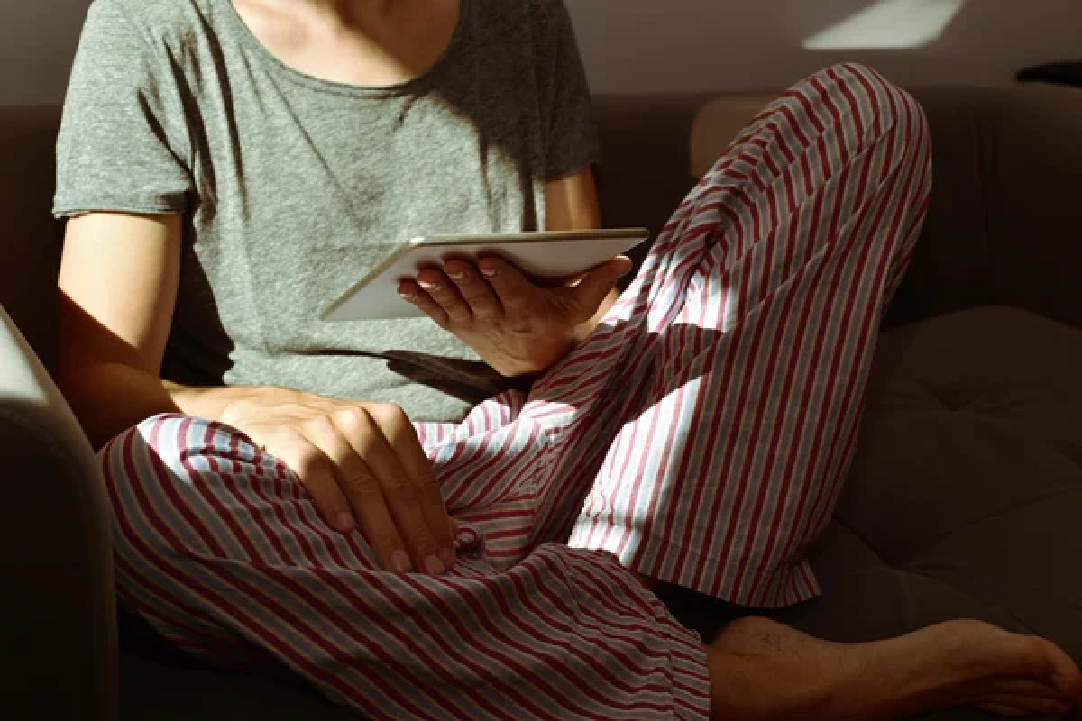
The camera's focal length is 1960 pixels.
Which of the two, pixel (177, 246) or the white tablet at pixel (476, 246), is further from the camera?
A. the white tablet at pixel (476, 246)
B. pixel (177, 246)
B
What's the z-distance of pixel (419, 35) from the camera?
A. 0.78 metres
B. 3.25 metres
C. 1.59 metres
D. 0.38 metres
C
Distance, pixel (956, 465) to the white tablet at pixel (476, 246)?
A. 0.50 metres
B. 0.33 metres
A
